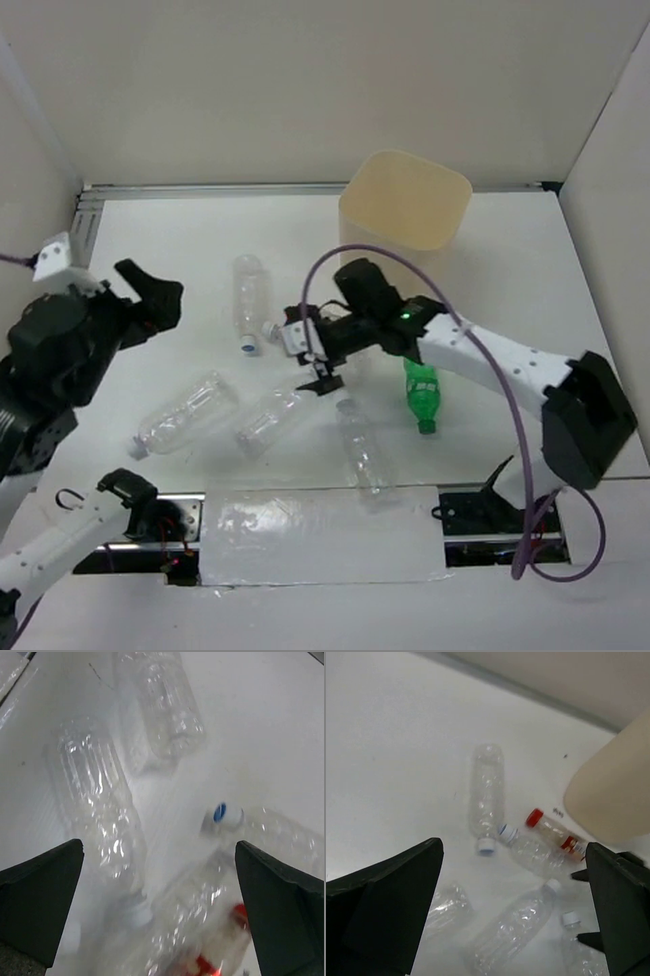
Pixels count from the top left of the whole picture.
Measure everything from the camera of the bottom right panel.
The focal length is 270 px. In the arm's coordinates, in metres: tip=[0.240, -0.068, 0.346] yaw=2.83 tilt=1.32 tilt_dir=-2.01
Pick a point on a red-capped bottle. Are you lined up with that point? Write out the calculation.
Red-capped bottle: at (554, 831)
Where the gripper would land, going straight down: (424, 900)
Gap right in the image: about 0.224 m
Gap up in the image: about 0.145 m
Image right, in the arm's axes = (cos(yaw), sin(yaw)) = (cos(2.83), sin(2.83)) = (-0.952, 0.307)
Image up, in the arm's axes = (-sin(yaw), cos(yaw)) = (-0.307, -0.952)
Move = gap right * image right + gap up * image up = 0.224 * (-0.952, 0.307) + 0.145 * (-0.307, -0.952) = (-0.258, -0.069) m
Target = tip + move = (0.240, -0.068) + (-0.258, -0.069) = (-0.018, -0.137) m
Length of the move = sqrt((-0.258)^2 + (-0.069)^2) = 0.267 m
Lined up (within 0.02 m)? 0.267 >= 0.02, so no
